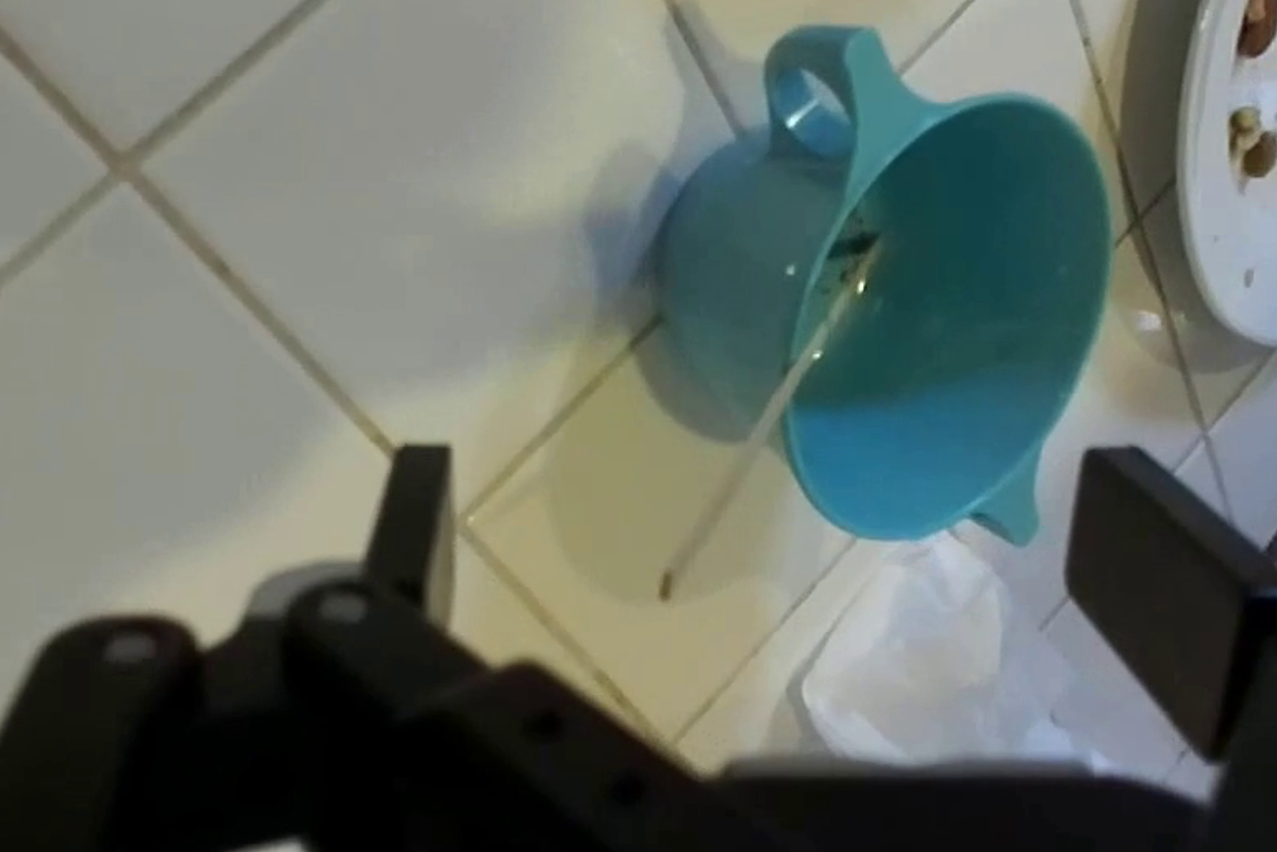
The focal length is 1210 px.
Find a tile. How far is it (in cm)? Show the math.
Pixel: (455, 124)
Opposite edges: (298, 339), (659, 16)
Size in pixels = sqrt((659 - 298)**2 + (339 - 16)**2) = 484 px
Physical size ~ 10.5 cm
Distance from the camera = focal length * physical size / size in pixels = 1210 * 10.5 / 484 = 26.2 cm
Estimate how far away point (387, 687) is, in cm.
10.2
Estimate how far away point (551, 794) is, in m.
0.084
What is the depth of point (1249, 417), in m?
0.465
